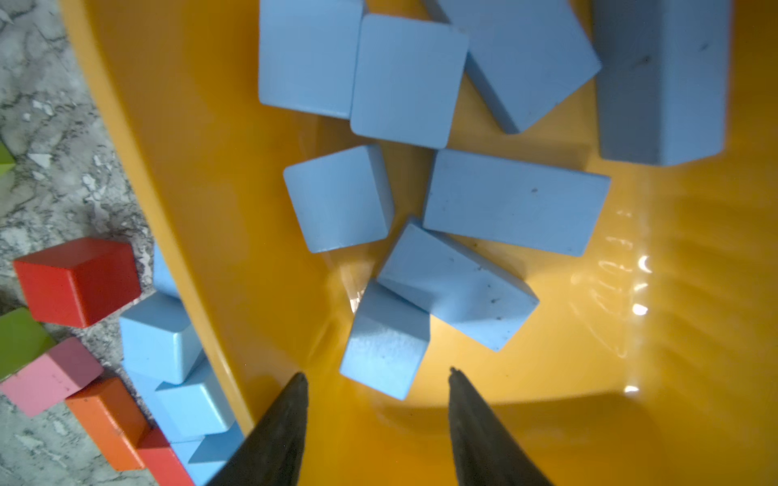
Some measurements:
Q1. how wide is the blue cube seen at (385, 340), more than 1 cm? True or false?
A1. True.

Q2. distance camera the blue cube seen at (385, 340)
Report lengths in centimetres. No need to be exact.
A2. 11 cm or so.

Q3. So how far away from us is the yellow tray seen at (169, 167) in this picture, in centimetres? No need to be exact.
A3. Looks like 6 cm.

